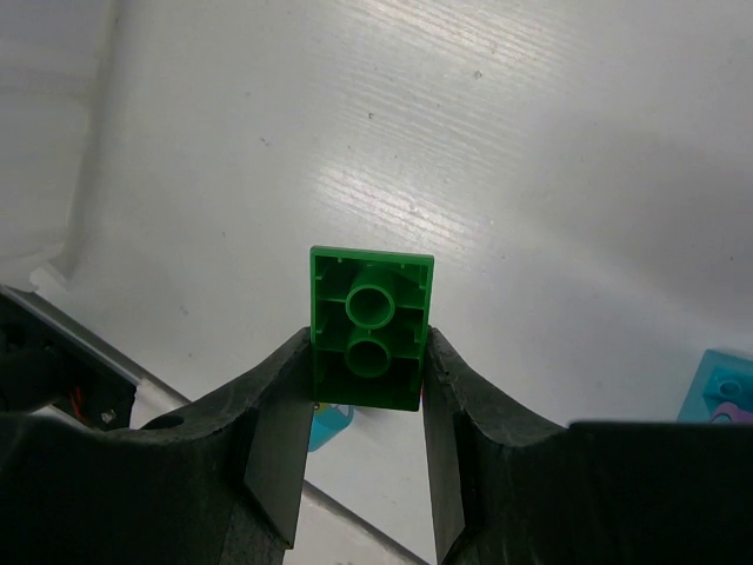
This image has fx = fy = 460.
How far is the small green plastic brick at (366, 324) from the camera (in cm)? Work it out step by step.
True size ≈ 4.5 cm
Endpoints: (360, 405), (372, 251)
Apparent size = √((372 - 360)² + (405 - 251)²) = 154 px
Distance = focal length · true size / apparent size = 460 · 4.5 / 154 = 13.4 cm
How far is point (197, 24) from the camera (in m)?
0.29
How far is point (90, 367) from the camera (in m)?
0.43
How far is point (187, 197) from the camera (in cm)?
33.6
